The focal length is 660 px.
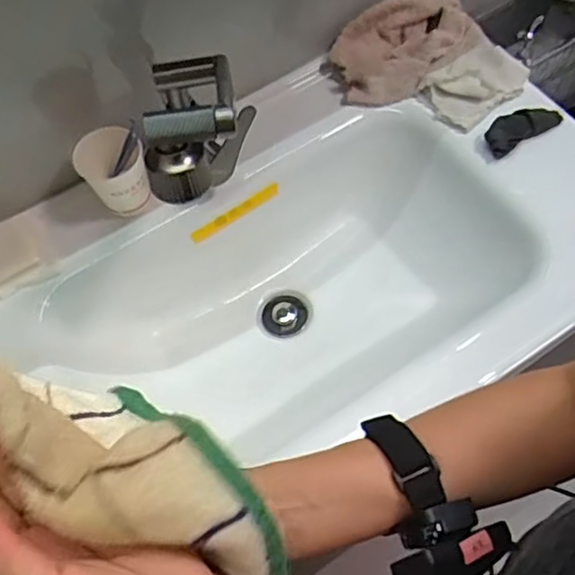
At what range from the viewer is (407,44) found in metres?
0.834

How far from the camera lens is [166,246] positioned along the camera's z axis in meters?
0.786

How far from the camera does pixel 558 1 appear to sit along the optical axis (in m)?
0.971

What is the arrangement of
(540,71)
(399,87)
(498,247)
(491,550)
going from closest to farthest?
(491,550), (498,247), (399,87), (540,71)

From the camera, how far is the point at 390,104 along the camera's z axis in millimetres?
817

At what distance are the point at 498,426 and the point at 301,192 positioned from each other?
481 millimetres

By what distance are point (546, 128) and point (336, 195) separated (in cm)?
26.1

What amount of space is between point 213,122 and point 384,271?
38.7cm

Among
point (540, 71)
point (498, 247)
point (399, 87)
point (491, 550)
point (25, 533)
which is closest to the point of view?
point (25, 533)

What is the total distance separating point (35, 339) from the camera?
29.35 inches

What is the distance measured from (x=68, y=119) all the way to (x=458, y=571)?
0.650 meters

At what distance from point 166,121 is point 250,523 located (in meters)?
0.326

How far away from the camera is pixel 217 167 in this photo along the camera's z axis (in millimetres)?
723

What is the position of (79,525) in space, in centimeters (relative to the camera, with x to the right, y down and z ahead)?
(-9.4, 10.8, 30.0)

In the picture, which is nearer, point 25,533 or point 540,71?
point 25,533

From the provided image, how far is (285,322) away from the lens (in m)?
0.848

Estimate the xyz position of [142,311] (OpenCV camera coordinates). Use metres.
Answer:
(-0.173, 0.029, 0.798)

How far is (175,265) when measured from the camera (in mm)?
799

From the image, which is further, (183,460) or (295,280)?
(295,280)

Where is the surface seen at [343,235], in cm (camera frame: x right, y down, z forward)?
(7.3, -6.8, 85.6)

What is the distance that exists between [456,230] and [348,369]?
210 mm

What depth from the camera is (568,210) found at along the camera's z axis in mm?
718

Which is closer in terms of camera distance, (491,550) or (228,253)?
(491,550)
